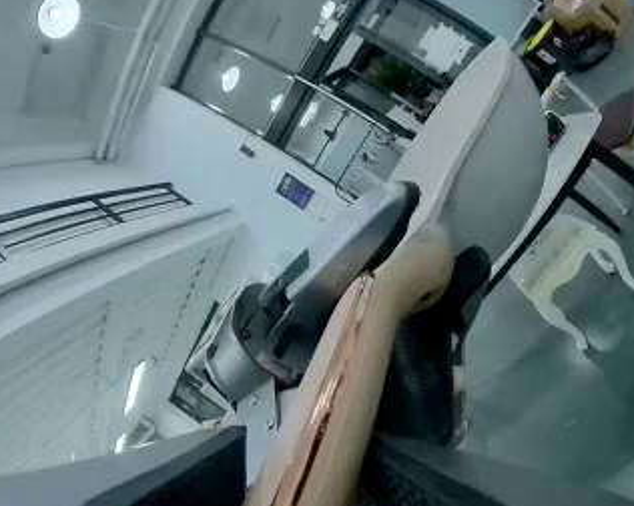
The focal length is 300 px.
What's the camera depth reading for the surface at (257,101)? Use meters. 3.67 metres
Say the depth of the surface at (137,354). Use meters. 3.51 metres
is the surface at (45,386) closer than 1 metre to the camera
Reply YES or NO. NO
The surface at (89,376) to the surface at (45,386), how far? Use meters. 0.68 metres
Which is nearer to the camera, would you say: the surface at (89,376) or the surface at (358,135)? the surface at (89,376)
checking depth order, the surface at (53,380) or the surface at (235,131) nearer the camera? the surface at (53,380)
